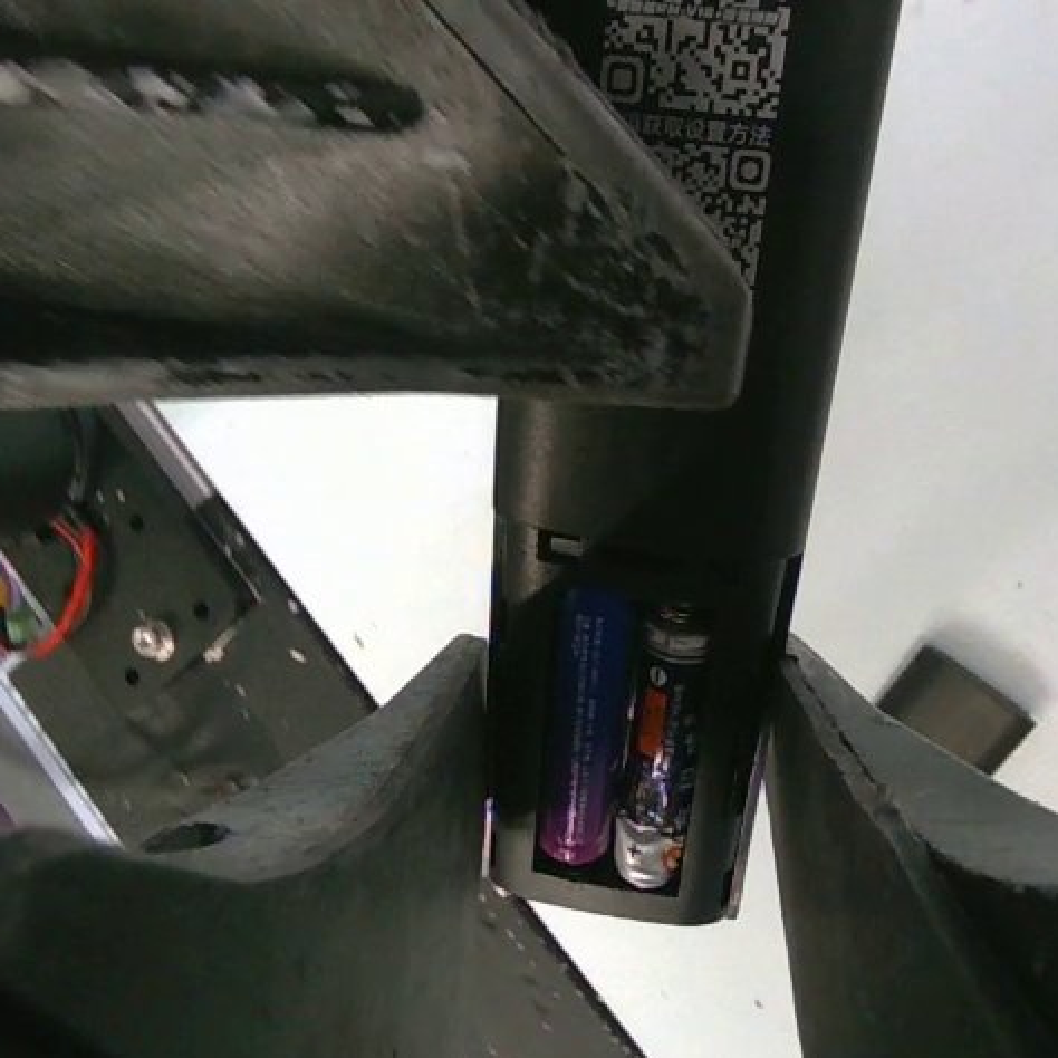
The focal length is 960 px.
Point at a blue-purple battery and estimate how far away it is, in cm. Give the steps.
Pixel: (594, 646)
Endpoints: (548, 724), (626, 732)
Apparent size = √((626 − 548)² + (732 − 724)²) = 78 px
Real size ≈ 1.0 cm
Depth = focal length × real size / apparent size = 960 × 1.0 / 78 = 12.3 cm
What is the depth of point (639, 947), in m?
0.323
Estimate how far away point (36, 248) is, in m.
0.075
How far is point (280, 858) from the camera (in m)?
0.064
